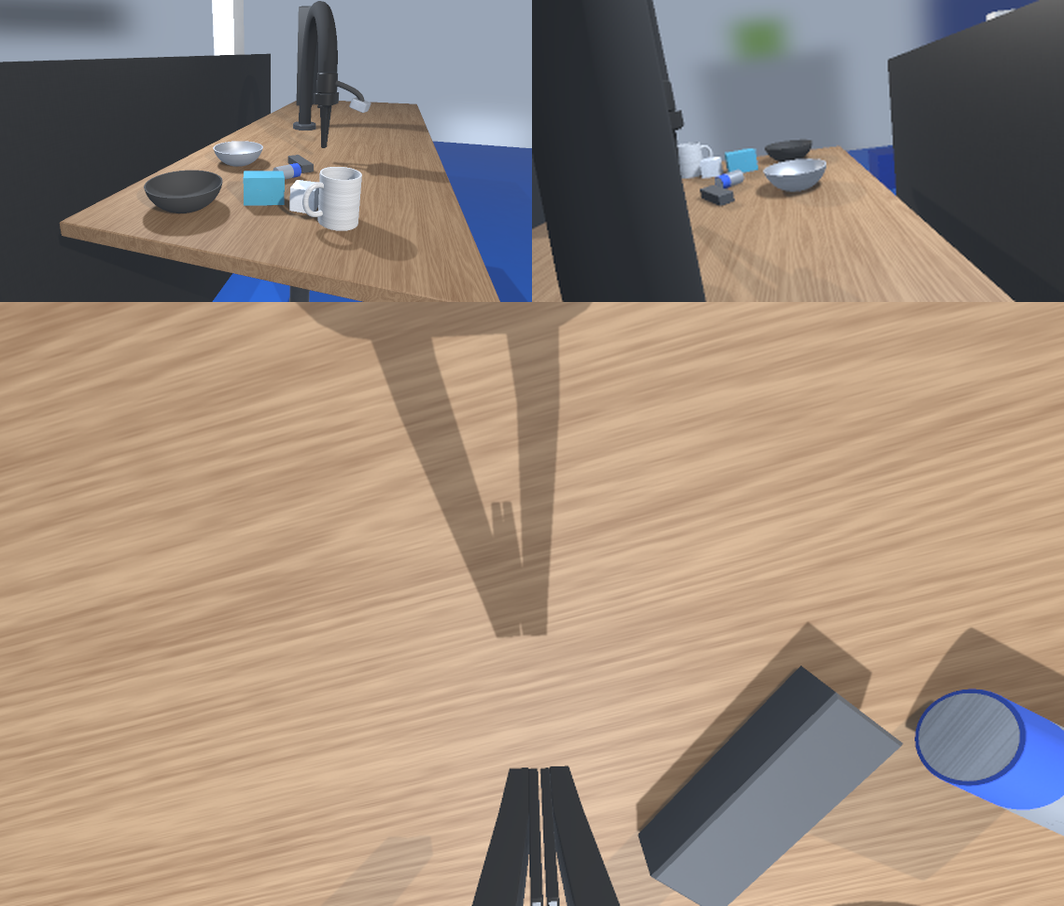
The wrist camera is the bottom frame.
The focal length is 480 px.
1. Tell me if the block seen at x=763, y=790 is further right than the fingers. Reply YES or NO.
YES
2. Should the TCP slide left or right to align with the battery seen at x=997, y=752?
right
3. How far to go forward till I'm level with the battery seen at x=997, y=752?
0.015 m
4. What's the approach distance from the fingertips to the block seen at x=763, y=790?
0.020 m
